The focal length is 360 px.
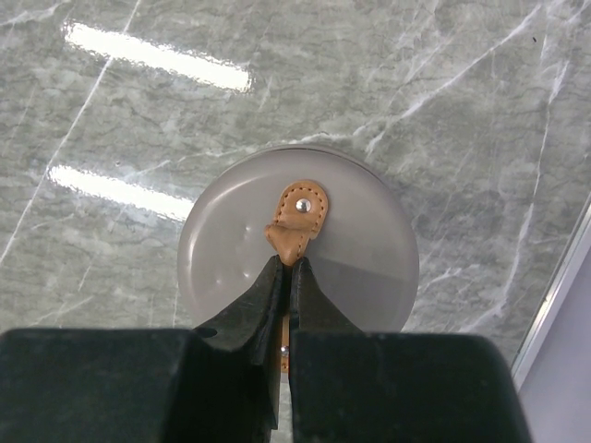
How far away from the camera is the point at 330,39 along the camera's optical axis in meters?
0.279

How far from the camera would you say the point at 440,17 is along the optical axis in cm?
27.0

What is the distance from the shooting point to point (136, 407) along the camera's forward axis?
3.0 cm

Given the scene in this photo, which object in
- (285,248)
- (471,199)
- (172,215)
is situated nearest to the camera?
(285,248)

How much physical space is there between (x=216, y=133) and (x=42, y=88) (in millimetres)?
154

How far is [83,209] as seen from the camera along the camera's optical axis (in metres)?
0.326

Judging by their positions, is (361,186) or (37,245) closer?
(361,186)

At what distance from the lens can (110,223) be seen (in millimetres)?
327

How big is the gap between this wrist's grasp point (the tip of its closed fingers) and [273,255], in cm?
1.1

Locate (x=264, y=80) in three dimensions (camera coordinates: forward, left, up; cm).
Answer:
(28.9, 3.0, 11.1)

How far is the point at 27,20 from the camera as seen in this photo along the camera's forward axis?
29.3cm

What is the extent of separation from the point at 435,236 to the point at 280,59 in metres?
0.193

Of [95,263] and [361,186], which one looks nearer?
[361,186]

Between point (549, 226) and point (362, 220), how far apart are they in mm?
239

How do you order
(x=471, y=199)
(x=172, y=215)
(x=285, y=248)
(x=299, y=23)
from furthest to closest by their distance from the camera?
1. (x=172, y=215)
2. (x=471, y=199)
3. (x=299, y=23)
4. (x=285, y=248)

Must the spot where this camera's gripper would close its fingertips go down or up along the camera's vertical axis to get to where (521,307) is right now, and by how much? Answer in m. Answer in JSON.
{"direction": "down", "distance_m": 0.059}

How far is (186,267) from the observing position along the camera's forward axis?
0.518 feet

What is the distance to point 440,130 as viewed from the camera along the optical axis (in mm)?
288

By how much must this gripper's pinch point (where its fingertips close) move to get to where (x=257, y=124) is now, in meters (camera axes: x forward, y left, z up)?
(0.148, 0.032, 0.097)

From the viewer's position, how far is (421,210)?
30.4 centimetres

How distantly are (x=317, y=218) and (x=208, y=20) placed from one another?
0.224 metres

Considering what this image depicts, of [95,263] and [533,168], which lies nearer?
[533,168]

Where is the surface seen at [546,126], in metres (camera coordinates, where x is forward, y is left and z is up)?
(0.282, -0.191, 0.073)

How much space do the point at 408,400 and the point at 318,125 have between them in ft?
0.918

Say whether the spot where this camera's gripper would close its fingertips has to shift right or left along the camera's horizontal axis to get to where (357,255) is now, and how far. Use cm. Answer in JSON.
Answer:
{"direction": "right", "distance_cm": 2.7}

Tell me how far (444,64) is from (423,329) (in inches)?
8.88

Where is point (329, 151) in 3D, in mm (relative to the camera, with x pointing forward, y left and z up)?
(152, -11, 28)
